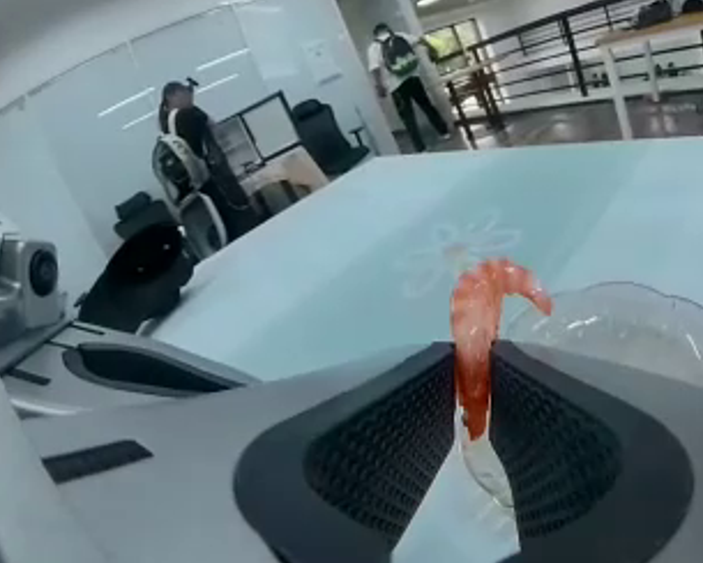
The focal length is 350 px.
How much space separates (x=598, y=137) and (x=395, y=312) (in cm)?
233.2

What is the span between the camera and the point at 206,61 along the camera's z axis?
301.9 centimetres

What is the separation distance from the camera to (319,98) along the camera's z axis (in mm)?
3409

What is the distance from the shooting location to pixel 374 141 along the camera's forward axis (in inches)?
145.28

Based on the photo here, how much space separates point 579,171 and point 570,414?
40.6 centimetres

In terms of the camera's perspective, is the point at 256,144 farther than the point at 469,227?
Yes

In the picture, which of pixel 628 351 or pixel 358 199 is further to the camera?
pixel 358 199

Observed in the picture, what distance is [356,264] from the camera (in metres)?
0.50

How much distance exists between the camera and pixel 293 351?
1.351 ft

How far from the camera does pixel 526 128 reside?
267.4 cm

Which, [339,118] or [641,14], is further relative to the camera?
[339,118]

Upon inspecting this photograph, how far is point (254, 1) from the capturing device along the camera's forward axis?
9.557ft

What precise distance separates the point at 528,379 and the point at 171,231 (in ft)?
2.47

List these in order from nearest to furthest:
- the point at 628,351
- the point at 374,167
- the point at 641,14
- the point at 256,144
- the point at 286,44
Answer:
the point at 628,351 < the point at 374,167 < the point at 641,14 < the point at 256,144 < the point at 286,44

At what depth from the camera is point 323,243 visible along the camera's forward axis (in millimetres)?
627

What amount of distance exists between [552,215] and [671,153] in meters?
0.18

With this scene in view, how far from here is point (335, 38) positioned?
3245mm

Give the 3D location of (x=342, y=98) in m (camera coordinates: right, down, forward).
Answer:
(-0.192, -1.890, 3.473)

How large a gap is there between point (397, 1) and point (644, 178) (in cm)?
430.8

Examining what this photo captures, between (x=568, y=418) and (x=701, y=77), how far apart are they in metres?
3.16

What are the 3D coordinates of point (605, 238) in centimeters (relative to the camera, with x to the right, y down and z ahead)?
(22.6, -2.8, 26.3)

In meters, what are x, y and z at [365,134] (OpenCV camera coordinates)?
(0.087, -1.547, 3.629)

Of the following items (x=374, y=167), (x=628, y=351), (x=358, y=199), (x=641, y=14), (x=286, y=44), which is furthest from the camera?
(x=286, y=44)
